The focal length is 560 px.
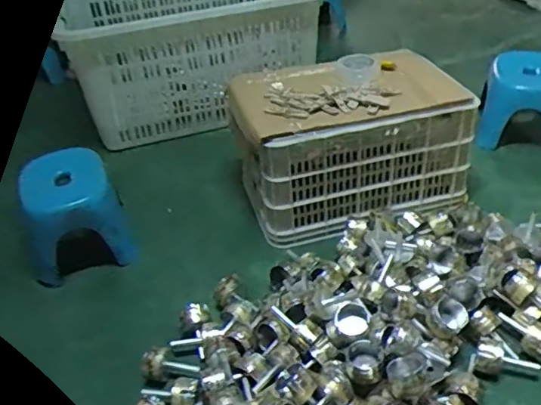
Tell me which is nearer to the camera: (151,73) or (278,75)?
(278,75)

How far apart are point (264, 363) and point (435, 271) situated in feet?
1.306

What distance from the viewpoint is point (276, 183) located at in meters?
1.298

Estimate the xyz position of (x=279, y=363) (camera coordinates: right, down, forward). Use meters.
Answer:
(0.016, 0.294, 1.016)

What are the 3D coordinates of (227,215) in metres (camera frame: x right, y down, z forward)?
(-0.114, 0.035, 1.485)

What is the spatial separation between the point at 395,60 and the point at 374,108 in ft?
0.693

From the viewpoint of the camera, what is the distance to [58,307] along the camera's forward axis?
133.0cm

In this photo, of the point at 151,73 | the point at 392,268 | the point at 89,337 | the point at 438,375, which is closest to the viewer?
the point at 438,375

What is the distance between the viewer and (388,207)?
4.592ft

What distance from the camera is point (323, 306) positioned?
109.7cm

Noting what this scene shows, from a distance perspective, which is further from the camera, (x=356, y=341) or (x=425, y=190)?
(x=425, y=190)

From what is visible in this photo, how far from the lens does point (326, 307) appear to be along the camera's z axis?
1.094 m

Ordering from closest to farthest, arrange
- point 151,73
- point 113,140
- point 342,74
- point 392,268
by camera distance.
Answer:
point 392,268 → point 342,74 → point 113,140 → point 151,73

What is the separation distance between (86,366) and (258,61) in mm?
1286

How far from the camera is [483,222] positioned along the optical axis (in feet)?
4.319

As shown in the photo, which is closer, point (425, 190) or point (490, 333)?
point (490, 333)

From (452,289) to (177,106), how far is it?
1.217m

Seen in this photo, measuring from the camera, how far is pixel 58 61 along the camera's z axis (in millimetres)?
2601

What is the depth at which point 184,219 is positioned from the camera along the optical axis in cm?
152.3

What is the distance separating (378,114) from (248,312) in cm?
52.6

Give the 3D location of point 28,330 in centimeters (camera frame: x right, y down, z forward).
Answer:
(-55.8, 29.5, 128.4)

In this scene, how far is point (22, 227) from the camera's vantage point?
1.317 m

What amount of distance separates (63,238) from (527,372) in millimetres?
1037
